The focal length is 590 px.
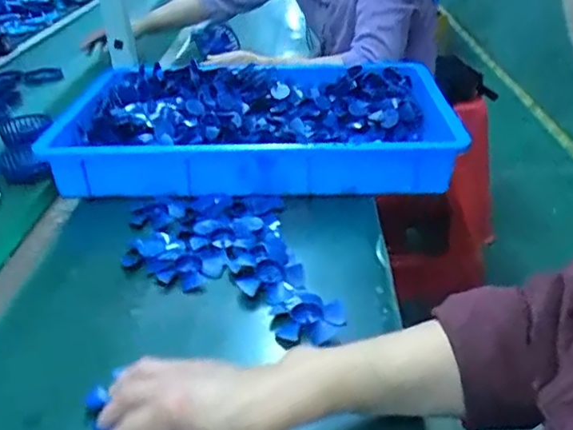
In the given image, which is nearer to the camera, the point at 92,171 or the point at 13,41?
the point at 92,171

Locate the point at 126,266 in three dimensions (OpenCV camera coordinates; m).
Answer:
(-0.179, 0.058, 0.654)

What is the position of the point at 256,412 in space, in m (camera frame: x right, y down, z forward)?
(-0.020, 0.136, 0.406)

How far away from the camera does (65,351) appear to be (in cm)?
53.9

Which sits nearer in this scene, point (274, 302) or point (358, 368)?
point (358, 368)

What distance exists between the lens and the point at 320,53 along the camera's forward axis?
1204mm

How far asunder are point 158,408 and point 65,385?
0.142 meters

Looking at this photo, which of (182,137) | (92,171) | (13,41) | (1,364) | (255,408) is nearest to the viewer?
(255,408)

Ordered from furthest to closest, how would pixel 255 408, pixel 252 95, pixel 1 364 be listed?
1. pixel 252 95
2. pixel 1 364
3. pixel 255 408

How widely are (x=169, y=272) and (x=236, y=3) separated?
111.2 cm

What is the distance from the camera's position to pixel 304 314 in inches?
22.00

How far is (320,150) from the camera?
736 mm

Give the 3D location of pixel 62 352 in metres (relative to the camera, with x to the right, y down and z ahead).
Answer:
(-0.207, 0.127, 0.539)

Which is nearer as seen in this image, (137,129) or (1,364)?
(1,364)

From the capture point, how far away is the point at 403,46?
3.700ft

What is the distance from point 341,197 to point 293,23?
1581 millimetres

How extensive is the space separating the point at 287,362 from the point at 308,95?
2.142ft

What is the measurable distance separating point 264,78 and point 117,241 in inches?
15.79

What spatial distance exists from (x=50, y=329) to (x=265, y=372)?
0.843 ft

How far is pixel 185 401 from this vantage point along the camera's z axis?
16.12 inches

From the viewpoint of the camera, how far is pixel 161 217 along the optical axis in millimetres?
738

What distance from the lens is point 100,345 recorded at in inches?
21.74

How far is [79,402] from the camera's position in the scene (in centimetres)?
49.9
